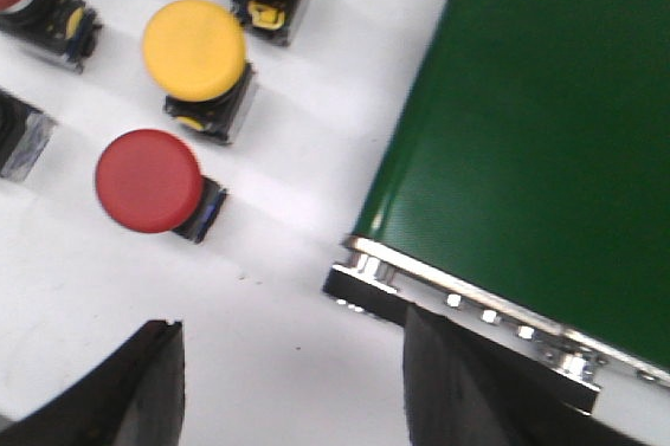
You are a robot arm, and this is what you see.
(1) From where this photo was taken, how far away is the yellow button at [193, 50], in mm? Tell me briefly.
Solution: Approximately 213 mm.
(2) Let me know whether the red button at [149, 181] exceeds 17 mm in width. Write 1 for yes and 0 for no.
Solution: 1
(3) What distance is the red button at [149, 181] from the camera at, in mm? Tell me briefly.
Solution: Estimated at 208 mm.
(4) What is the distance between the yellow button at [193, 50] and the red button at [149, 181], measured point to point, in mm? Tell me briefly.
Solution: About 51 mm apart.
